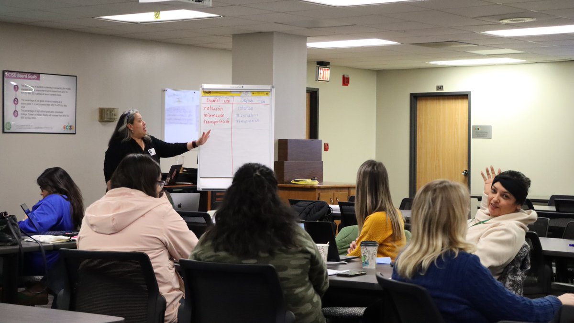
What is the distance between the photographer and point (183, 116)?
9594 mm

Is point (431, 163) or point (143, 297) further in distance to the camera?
point (431, 163)

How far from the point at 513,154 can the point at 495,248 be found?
8.82 metres

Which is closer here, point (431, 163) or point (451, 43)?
point (451, 43)

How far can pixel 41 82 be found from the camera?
26.7ft

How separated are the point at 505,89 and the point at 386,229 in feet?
27.0

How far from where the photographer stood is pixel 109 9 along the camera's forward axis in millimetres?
6969

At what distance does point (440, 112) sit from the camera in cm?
1215

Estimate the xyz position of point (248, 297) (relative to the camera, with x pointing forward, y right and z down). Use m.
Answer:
(2.54, -0.14, 0.49)

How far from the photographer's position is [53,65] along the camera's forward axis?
323 inches

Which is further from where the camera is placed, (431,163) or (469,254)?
(431,163)

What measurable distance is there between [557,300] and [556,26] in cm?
588

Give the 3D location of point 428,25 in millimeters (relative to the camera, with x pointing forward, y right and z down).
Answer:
(7641, 1542, -1487)

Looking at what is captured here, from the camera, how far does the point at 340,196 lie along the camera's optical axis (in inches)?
332

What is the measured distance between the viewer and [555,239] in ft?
15.6

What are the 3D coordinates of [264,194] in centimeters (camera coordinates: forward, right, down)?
(261, -8, 12)

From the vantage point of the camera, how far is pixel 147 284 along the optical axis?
2879 mm

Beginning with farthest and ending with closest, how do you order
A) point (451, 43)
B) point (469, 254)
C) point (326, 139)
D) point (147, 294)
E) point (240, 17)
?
point (326, 139)
point (451, 43)
point (240, 17)
point (147, 294)
point (469, 254)

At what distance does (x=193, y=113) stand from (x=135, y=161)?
6.50 metres

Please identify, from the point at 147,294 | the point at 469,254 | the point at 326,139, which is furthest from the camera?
the point at 326,139

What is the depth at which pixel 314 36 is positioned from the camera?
28.3 feet

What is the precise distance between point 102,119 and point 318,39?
2.88m

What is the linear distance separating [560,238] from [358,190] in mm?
2400
